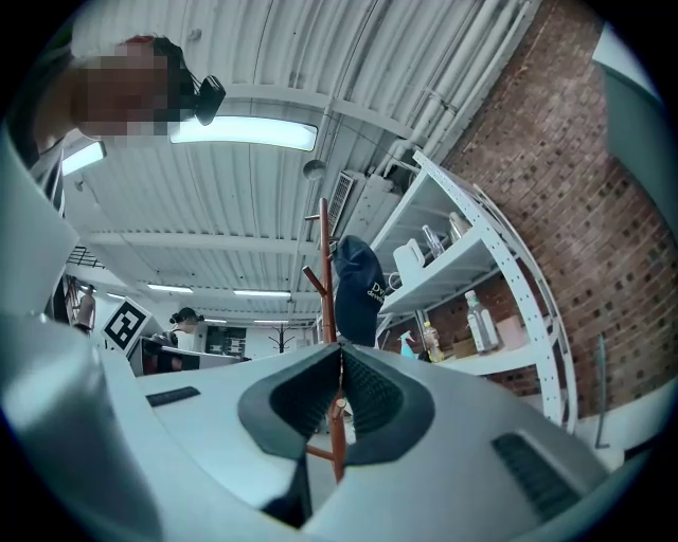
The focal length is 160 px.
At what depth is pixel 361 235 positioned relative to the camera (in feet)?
6.897

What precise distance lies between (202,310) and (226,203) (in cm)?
474.6

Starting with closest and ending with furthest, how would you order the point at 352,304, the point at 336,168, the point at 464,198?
1. the point at 352,304
2. the point at 464,198
3. the point at 336,168

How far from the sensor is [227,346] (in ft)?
15.550

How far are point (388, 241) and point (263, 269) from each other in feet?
9.273

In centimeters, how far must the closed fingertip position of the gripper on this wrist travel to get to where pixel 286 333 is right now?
609.0

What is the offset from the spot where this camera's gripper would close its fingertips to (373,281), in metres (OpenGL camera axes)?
(0.077, 0.024, -0.214)

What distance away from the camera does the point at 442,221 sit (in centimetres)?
100.2

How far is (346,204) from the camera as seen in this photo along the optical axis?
175.1 centimetres

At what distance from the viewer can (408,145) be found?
110.9cm

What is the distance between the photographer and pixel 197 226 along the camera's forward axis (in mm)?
1918

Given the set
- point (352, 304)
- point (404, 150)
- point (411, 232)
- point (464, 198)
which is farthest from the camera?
point (404, 150)

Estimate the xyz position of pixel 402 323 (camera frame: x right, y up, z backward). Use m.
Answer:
(0.697, -0.627, -1.654)

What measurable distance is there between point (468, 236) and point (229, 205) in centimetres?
241.0

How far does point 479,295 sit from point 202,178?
288.6 cm

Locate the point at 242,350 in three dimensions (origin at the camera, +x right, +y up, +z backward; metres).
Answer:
(-3.505, -3.039, -4.878)

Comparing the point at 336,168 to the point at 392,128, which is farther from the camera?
the point at 336,168

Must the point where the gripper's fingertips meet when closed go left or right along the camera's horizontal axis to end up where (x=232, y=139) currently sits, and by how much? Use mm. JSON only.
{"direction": "left", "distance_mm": 798}

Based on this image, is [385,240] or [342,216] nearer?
[385,240]

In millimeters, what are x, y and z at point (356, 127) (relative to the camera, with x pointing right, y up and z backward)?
(166, 1337, -1241)

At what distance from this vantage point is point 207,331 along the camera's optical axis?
184.02 inches

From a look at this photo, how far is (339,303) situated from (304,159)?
1.692 m

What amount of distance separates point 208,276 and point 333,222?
10.869 feet

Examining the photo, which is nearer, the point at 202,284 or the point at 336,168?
the point at 336,168

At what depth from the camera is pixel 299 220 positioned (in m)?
2.200

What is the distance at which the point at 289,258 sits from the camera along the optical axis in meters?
2.960

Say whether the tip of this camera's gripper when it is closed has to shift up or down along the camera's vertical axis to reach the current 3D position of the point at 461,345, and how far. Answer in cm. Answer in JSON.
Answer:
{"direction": "down", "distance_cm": 28.0}
